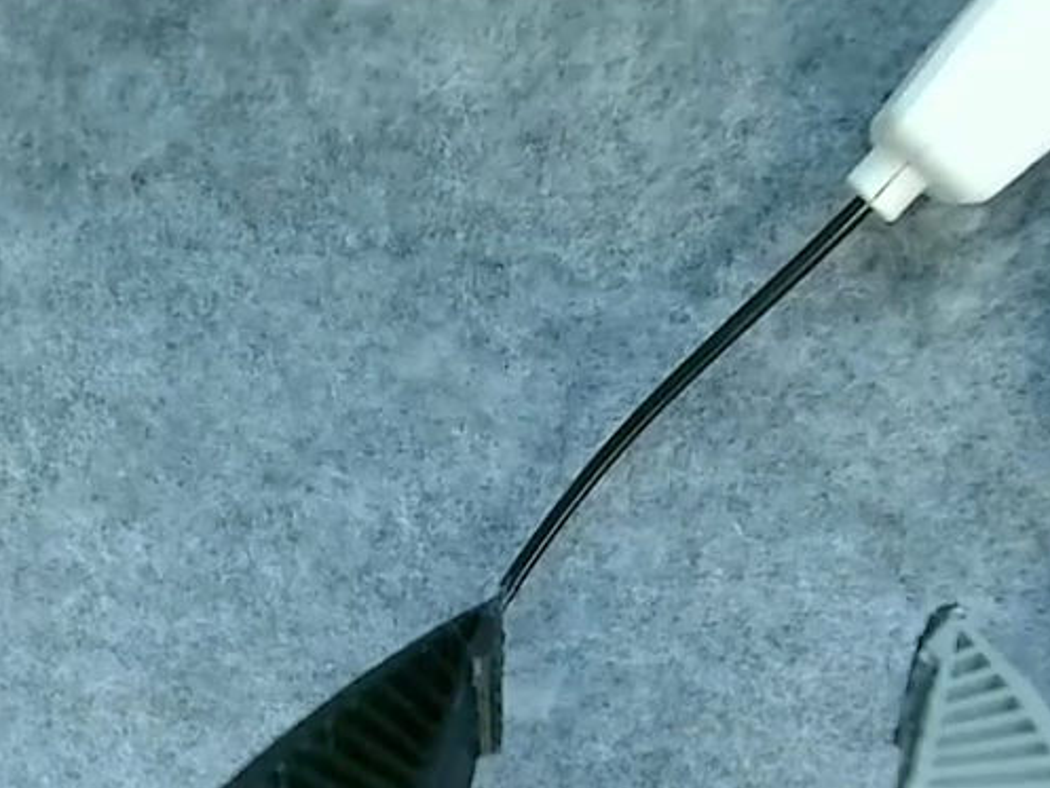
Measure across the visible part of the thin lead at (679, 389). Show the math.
Physical size ≈ 9.4 cm
Opposite edges: (499, 586), (855, 199)
Size in pixels = √((855 − 499)² + (586 − 199)²) = 526 px
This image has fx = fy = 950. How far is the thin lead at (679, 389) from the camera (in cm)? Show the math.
Distance from the camera = focal length × physical size ÷ size in pixels = 950 × 9.4 ÷ 526 = 17.0 cm
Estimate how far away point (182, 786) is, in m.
0.228
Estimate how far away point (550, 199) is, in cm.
17.9
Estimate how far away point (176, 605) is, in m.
0.219
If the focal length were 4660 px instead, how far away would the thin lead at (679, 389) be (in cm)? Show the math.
Distance from the camera = focal length × physical size ÷ size in pixels = 4660 × 9.4 ÷ 526 = 83.3 cm
